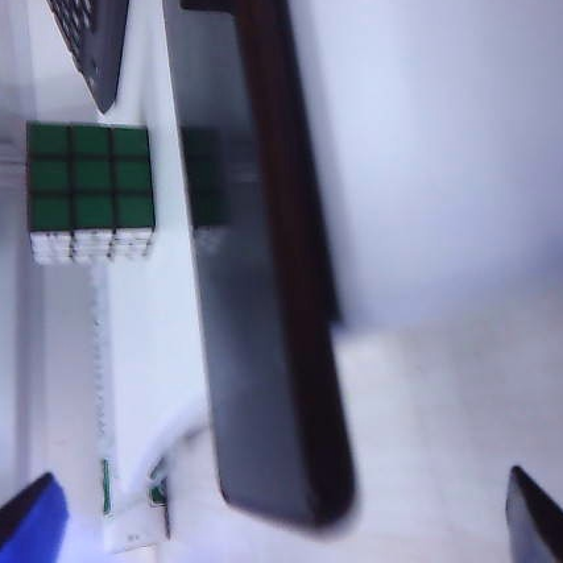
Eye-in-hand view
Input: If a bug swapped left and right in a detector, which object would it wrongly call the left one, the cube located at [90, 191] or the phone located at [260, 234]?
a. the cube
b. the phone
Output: b.
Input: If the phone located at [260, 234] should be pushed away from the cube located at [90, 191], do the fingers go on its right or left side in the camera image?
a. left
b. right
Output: a.
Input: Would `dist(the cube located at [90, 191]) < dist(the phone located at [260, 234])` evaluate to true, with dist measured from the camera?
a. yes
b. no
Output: b.
